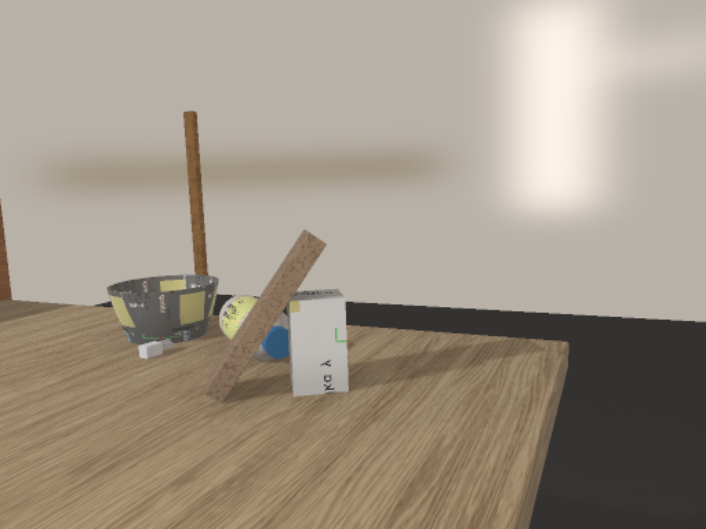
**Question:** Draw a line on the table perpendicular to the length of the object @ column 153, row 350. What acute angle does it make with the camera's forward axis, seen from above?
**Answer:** ~57°

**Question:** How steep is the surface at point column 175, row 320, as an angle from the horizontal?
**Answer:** ~74°

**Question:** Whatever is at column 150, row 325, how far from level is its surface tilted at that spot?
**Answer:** ~73°

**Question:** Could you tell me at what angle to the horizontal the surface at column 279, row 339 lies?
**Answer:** ~90°

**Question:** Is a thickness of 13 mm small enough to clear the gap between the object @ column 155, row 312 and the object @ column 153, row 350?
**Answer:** yes

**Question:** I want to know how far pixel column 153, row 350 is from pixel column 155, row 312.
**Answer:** ~53 mm

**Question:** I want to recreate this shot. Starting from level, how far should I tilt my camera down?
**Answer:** ~8°

